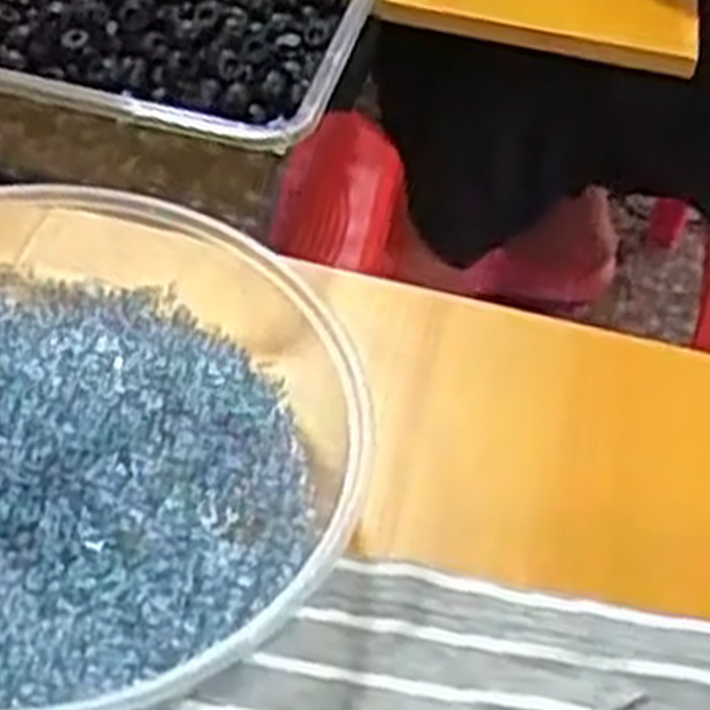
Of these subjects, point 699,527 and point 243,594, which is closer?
point 243,594

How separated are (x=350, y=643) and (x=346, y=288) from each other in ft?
0.539

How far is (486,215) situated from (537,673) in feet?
2.121

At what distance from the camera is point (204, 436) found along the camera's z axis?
479 millimetres

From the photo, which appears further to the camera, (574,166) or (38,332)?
(574,166)

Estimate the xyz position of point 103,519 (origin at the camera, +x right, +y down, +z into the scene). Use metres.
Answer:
(-0.083, 0.053, 0.446)

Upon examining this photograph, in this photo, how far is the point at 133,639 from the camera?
0.422 meters

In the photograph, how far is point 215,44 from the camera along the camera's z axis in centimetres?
67.8

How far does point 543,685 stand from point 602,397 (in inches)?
6.48

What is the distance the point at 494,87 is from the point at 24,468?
0.534m

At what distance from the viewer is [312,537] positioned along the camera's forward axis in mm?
465

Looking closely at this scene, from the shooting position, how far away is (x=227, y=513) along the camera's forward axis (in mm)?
462

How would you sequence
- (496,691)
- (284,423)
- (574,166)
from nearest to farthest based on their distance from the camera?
(496,691) → (284,423) → (574,166)

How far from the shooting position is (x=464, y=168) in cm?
100.1

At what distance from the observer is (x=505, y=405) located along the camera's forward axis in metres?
0.581

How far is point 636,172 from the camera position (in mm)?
970

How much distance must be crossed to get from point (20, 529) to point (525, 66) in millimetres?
534

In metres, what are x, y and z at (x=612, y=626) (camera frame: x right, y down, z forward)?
(0.084, 0.088, 0.462)

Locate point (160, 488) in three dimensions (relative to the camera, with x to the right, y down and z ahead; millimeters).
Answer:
(-66, 44, 459)

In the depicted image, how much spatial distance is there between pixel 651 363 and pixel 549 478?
67 millimetres

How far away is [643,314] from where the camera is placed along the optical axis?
4.620ft

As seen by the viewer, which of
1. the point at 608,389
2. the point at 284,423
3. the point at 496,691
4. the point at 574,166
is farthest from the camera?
the point at 574,166
